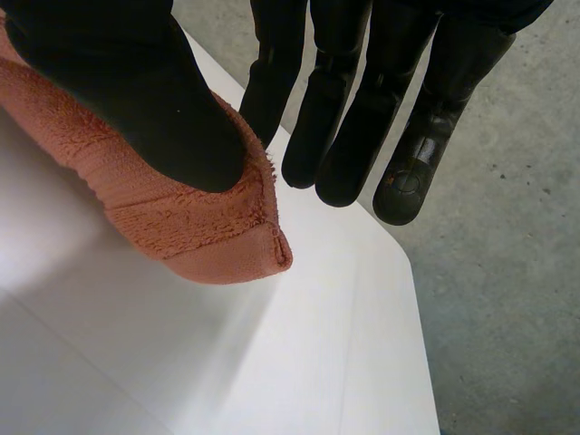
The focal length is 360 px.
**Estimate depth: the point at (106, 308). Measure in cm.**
17.7 centimeters

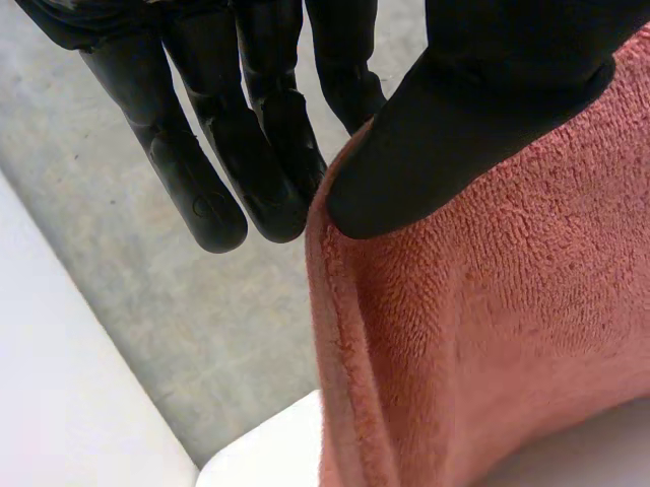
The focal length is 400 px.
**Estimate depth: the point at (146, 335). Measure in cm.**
67.9 centimeters

